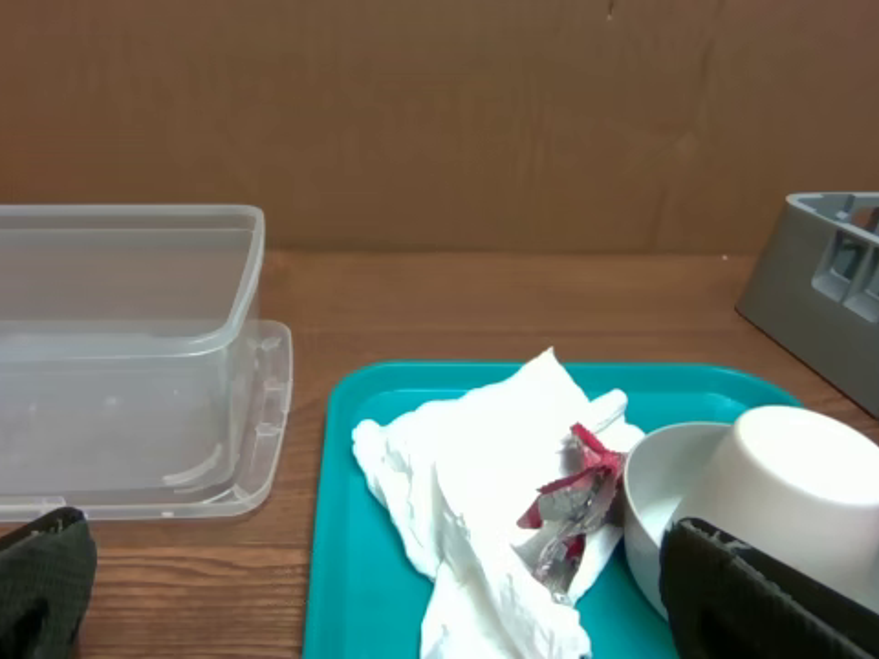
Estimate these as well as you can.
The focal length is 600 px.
Which of these is nearer to the robot's fingertips: the white napkins located at (462, 496) or the red foil packet located at (572, 486)?
The white napkins.
Tell me the sideways distance I'd have to cover to line up with the tub located at (11, 348).
158 mm left.
Closer to the jaws, the teal tray located at (343, 460) or is it the cup located at (803, 478)?
The cup.
What is the remaining forward travel for the fingers to reach the tub located at (11, 348)?
152 mm.
